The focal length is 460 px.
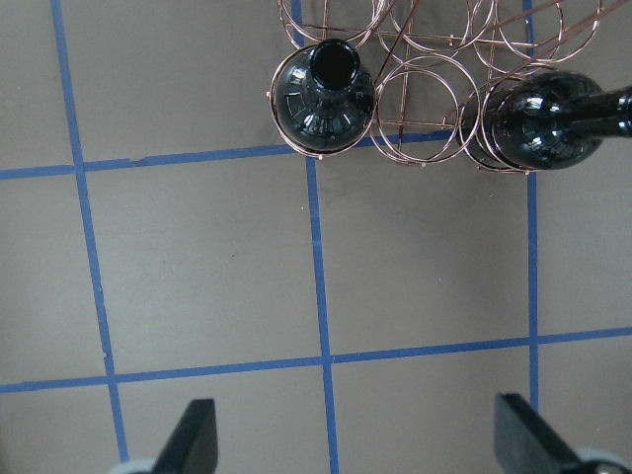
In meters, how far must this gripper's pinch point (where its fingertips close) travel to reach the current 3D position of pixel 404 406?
0.407

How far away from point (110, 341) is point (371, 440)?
323 millimetres

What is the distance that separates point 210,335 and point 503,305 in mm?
332

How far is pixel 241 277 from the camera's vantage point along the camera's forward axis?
50.5 cm

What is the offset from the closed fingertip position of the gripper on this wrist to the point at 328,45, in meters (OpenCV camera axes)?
(-0.008, -0.153, 0.067)

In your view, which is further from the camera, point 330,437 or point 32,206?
point 330,437

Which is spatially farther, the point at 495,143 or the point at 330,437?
the point at 330,437

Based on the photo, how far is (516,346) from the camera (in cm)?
52.4

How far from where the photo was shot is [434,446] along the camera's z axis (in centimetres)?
54.1

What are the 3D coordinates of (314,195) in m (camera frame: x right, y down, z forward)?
(-0.008, -0.042, 0.493)

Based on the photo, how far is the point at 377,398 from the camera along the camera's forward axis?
1.738 feet

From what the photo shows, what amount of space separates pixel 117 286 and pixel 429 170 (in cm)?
36.4

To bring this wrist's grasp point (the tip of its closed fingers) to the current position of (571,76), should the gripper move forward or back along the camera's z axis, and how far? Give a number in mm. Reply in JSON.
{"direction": "forward", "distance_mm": 158}

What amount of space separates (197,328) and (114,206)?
0.160m

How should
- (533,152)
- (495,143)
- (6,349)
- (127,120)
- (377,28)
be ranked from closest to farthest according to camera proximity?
(533,152) → (495,143) → (377,28) → (127,120) → (6,349)

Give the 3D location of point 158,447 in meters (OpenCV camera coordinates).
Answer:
(-0.191, 0.251, 0.533)

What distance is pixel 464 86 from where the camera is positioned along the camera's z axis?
0.480 meters

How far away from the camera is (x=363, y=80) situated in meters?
0.316

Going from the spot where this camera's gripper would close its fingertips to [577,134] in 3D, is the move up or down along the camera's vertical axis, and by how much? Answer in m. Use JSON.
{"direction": "up", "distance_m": 0.125}

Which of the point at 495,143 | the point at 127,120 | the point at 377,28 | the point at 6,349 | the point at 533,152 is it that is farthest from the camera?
the point at 6,349

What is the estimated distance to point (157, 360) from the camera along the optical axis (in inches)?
20.34

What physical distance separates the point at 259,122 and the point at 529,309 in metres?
0.366

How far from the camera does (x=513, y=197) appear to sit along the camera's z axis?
0.498 metres

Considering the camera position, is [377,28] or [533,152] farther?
[377,28]

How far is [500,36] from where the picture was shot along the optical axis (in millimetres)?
473

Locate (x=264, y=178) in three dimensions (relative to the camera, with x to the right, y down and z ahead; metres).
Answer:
(-0.062, -0.060, 0.489)

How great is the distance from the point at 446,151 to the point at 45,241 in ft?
1.454
